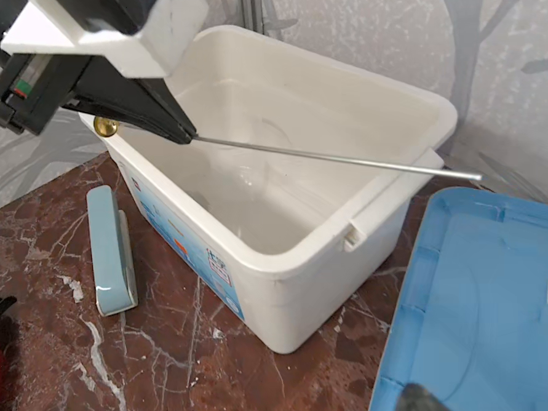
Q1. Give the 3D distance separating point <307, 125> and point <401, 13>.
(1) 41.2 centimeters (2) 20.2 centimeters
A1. 2

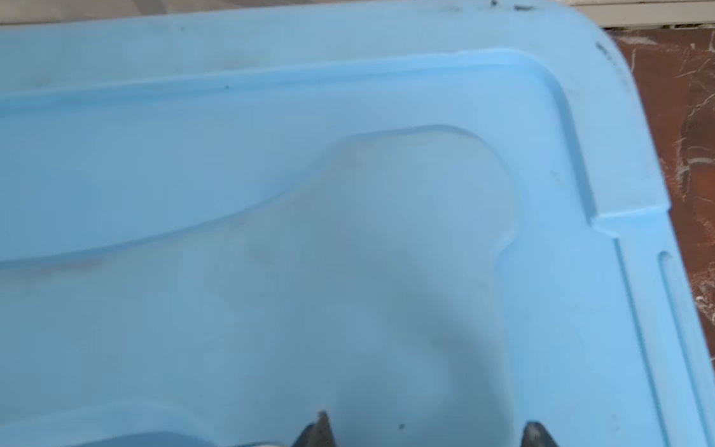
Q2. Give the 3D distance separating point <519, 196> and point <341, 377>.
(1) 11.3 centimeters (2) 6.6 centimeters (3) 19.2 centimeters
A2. 2

